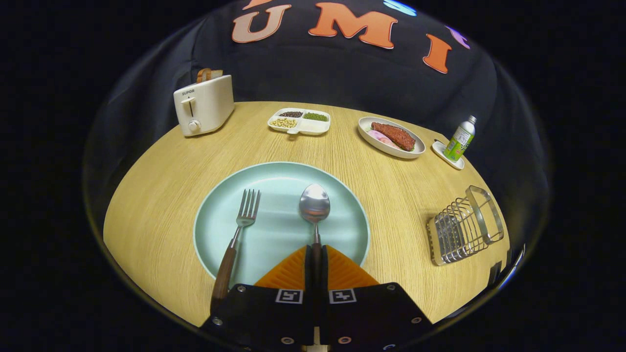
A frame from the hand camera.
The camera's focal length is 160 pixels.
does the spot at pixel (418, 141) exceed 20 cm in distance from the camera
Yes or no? Yes
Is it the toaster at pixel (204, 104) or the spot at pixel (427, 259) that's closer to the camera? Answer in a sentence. The spot at pixel (427, 259) is nearer.
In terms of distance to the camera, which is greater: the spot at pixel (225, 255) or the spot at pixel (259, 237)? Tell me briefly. The spot at pixel (259, 237), by depth.
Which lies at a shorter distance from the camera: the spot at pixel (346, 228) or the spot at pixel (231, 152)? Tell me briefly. Should be the spot at pixel (346, 228).
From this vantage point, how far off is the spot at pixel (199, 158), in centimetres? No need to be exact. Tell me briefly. Approximately 26 cm.
